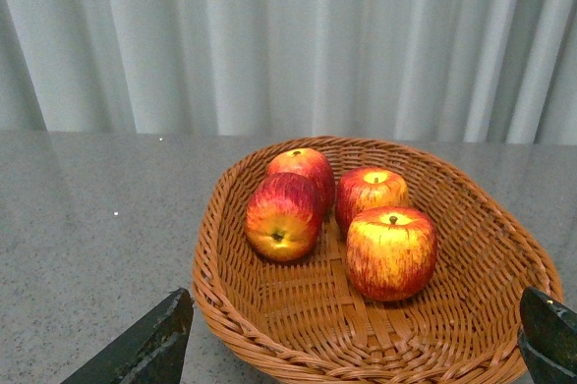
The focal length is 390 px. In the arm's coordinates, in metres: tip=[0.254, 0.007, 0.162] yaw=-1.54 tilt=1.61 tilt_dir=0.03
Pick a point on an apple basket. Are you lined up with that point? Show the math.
Apple basket: at (394, 362)
Spot straight below the gripper: below the picture
Gap right in the picture ≈ 0.045 m
Gap up in the picture ≈ 0.092 m
Picture right, in the arm's axes = (cos(yaw), sin(yaw)) = (cos(-1.54), sin(-1.54)) = (0.031, -1.000)
Picture up, in the arm's axes = (-sin(yaw), cos(yaw)) = (1.000, 0.031)
Move = gap right × picture right + gap up × picture up = 0.045 × (0.031, -1.000) + 0.092 × (1.000, 0.031) = (0.093, -0.042) m
Goal = tip + move = (0.254, 0.007) + (0.093, -0.042) = (0.347, -0.035) m
Distance to move = √(0.093² + (-0.042)²) = 0.102 m
Lined up (within 0.02 m)? 0.102 ≥ 0.02, so no
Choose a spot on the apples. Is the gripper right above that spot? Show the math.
Apples: at (390, 254)
Spot straight below the gripper: below the picture
Gap right in the picture ≈ 0.045 m
Gap up in the picture ≈ 0.138 m
Picture right, in the arm's axes = (cos(yaw), sin(yaw)) = (cos(-1.54), sin(-1.54)) = (0.031, -1.000)
Picture up, in the arm's axes = (-sin(yaw), cos(yaw)) = (1.000, 0.031)
Move = gap right × picture right + gap up × picture up = 0.045 × (0.031, -1.000) + 0.138 × (1.000, 0.031) = (0.139, -0.041) m
Goal = tip + move = (0.254, 0.007) + (0.139, -0.041) = (0.393, -0.034) m
Distance to move = √(0.139² + (-0.041)²) = 0.145 m
Lined up (within 0.02 m)? 0.145 ≥ 0.02, so no
